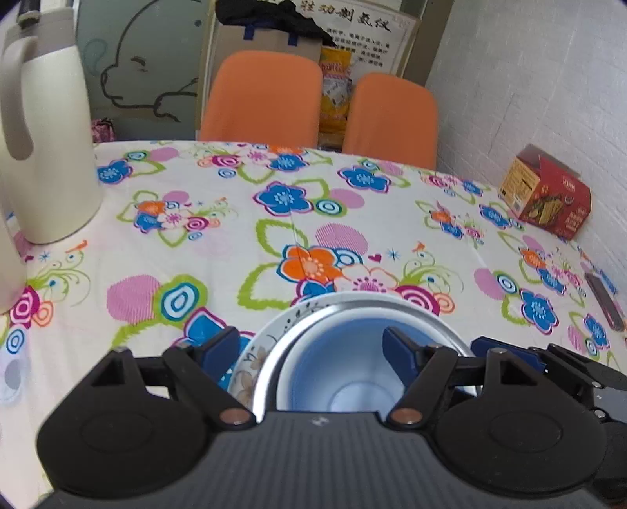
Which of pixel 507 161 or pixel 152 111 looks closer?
pixel 507 161

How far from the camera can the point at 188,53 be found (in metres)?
0.995

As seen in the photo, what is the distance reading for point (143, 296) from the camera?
219mm

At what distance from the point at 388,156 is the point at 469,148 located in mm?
352

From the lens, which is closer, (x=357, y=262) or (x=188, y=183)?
(x=357, y=262)

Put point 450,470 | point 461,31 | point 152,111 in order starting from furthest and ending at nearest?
point 152,111, point 461,31, point 450,470

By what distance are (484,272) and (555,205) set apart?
0.372 metres

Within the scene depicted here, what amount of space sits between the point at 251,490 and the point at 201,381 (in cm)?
4.1

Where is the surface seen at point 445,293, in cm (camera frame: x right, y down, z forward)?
(14.0, 3.8, 31.4)

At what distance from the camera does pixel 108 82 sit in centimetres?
95.2

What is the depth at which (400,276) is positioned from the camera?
12.50 inches

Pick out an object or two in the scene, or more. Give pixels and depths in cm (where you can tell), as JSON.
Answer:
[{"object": "steel bowl", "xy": [274, 368]}, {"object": "patterned plate", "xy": [251, 364]}, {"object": "blue bowl", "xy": [345, 376]}, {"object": "floral tablecloth", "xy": [235, 219], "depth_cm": 32.4}]

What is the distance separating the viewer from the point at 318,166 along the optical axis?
0.470 m

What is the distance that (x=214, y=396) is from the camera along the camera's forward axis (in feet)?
0.217

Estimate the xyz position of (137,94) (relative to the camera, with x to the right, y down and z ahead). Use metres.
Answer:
(-0.928, -0.825, 1.058)

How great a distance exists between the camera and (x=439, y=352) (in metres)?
0.091

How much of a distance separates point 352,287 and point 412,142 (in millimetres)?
879

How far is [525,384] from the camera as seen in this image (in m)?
0.069
